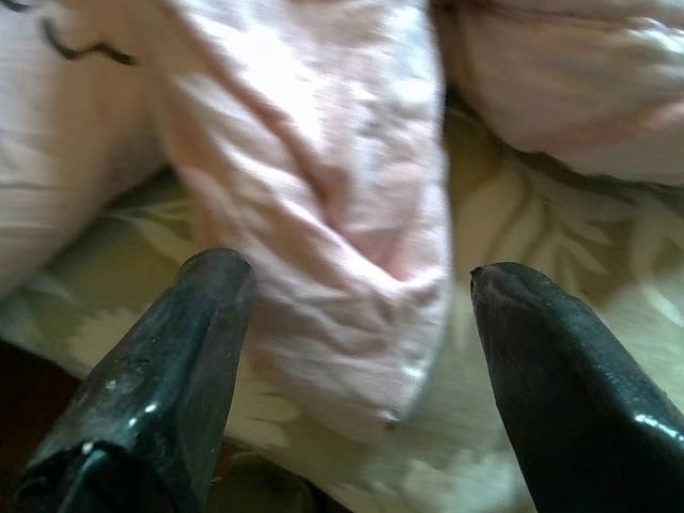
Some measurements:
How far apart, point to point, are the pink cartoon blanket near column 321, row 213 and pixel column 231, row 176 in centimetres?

roughly 2.4 cm

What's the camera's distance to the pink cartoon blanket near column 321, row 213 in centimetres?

roughly 11.2 cm

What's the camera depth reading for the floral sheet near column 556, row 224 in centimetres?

roughly 17.9 cm

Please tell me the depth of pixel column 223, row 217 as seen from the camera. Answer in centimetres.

roughly 11.0 cm

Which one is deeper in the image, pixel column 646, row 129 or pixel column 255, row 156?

pixel column 646, row 129

